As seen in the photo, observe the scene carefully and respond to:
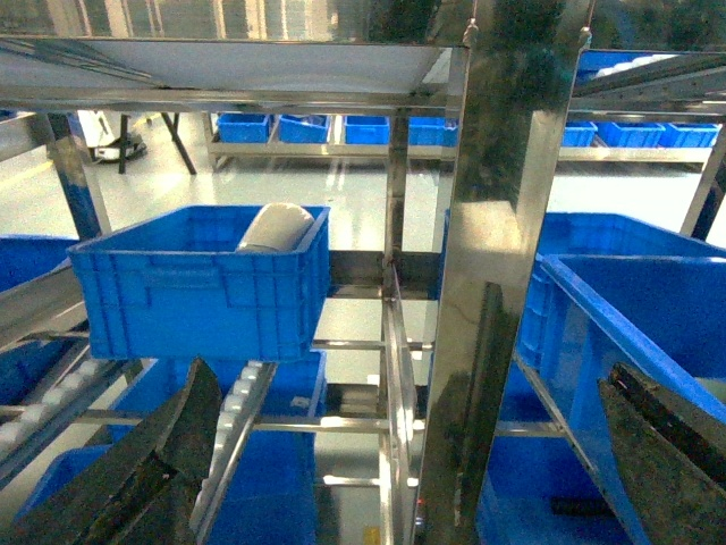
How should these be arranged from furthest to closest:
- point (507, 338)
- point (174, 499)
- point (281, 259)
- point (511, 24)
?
point (281, 259), point (507, 338), point (511, 24), point (174, 499)

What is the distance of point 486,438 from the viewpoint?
0.247 meters

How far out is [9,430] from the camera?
0.511 meters

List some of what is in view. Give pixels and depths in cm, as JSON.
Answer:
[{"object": "smaller blue crate", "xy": [205, 285], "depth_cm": 61.2}]

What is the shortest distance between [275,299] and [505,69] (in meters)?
0.512

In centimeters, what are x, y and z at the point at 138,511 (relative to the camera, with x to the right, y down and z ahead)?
(-3.9, 3.8, 7.5)

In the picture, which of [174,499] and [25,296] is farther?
[25,296]

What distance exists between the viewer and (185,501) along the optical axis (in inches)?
3.44

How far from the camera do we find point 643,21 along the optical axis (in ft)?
0.503

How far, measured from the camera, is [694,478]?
0.070 m

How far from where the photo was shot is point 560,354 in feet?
1.777

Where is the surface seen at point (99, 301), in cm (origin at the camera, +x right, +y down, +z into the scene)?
(-37.9, 2.7, 62.6)

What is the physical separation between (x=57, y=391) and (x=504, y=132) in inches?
25.97

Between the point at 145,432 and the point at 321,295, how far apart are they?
800 millimetres

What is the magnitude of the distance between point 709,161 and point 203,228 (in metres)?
1.077

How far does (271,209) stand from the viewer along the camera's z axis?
3.018 feet

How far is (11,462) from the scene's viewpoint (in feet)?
1.626

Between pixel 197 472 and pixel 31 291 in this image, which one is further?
pixel 31 291
